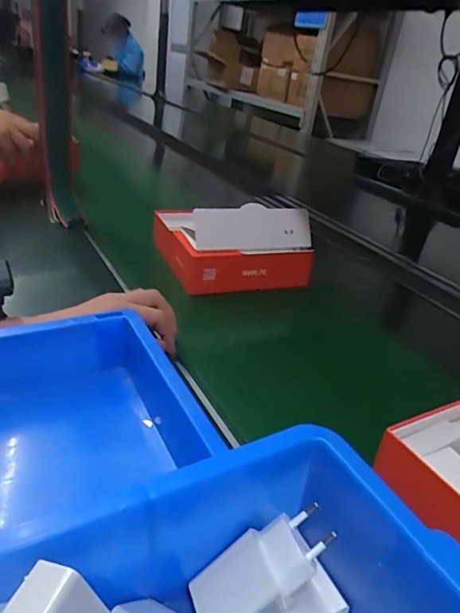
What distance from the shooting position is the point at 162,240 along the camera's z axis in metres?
0.684

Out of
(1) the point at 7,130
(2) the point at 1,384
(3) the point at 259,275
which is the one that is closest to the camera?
(2) the point at 1,384

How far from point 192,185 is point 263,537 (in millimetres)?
1245

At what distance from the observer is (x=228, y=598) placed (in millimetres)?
238

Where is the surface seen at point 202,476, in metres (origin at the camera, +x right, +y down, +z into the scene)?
(-0.013, 0.083, 0.226)

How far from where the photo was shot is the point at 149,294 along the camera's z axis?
0.478 m

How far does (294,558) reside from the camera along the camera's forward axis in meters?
0.233

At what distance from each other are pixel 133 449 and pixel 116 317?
0.118m

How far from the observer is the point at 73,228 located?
753 mm

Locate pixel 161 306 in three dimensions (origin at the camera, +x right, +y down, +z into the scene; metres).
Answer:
(-0.070, 0.000, 0.473)

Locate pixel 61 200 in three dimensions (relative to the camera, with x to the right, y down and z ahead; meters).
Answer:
(-0.272, -0.172, 0.750)

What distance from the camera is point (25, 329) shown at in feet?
1.230

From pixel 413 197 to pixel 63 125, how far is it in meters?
0.984

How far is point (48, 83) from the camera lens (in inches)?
27.58

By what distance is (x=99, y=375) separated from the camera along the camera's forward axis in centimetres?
41.7

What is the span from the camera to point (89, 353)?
40.4 cm

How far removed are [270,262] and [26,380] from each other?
0.360 meters

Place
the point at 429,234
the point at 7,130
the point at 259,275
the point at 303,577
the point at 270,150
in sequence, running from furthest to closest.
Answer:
the point at 270,150 > the point at 429,234 > the point at 7,130 > the point at 259,275 > the point at 303,577

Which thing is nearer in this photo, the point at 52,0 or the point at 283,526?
the point at 283,526

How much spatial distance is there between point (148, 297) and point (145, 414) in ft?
0.461

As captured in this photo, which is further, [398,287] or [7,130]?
[7,130]

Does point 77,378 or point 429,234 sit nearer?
point 77,378

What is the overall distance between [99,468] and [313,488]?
0.153m
